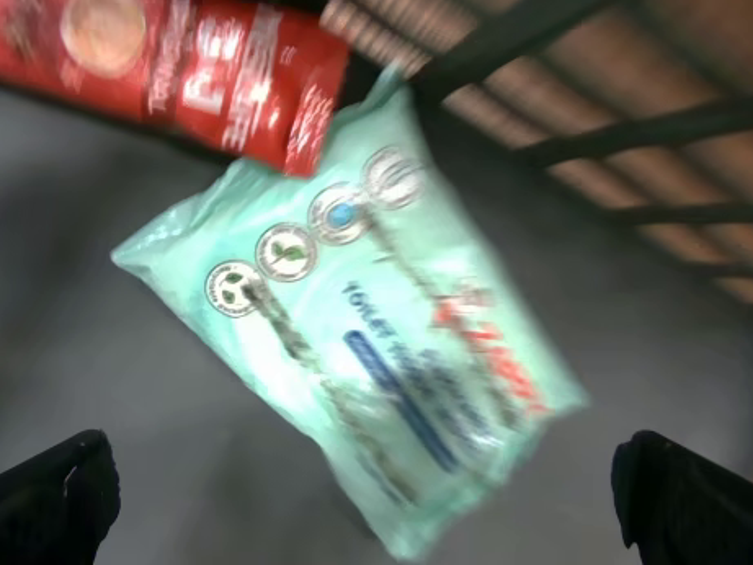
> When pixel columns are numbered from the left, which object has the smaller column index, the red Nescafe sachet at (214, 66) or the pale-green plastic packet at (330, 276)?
the red Nescafe sachet
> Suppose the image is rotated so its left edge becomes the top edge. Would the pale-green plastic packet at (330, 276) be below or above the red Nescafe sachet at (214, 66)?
below
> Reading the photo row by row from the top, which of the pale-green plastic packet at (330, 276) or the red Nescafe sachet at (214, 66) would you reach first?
the red Nescafe sachet
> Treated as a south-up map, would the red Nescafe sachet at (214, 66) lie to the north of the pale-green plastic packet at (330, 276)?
no
